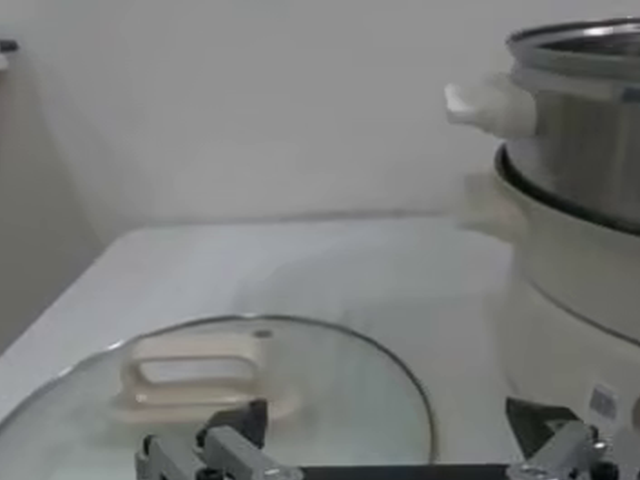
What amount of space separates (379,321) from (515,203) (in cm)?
19.6

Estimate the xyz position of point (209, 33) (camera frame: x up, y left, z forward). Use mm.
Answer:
(218, 116, 650)

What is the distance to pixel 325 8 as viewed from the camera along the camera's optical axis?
630 mm

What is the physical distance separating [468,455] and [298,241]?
1.178 ft

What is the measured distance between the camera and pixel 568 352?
12.15 inches

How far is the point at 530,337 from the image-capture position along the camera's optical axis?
34.3cm

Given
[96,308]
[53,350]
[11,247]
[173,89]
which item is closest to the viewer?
[53,350]

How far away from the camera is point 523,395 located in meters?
0.365

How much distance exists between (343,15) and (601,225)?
0.443m

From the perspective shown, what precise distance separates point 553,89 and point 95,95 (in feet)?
1.803

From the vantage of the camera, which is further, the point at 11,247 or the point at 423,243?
the point at 11,247

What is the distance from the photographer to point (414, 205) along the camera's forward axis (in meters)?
0.704

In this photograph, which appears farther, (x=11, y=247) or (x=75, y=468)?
(x=11, y=247)

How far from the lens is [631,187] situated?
0.820ft

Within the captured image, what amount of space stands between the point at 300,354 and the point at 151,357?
0.131 metres

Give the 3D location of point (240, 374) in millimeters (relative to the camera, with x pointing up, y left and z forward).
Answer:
(-83, 49, 370)

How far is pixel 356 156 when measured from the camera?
0.688 meters

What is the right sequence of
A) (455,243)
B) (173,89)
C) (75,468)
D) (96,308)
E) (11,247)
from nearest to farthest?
(75,468) < (96,308) < (455,243) < (173,89) < (11,247)

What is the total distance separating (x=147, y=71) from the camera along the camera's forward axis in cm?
67.1

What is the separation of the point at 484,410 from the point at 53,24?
1.933 ft

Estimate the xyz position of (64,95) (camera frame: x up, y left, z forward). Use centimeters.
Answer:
(16.0, 28.3, 68.8)

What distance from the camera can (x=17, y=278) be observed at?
781 mm

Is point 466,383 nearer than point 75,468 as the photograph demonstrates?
No
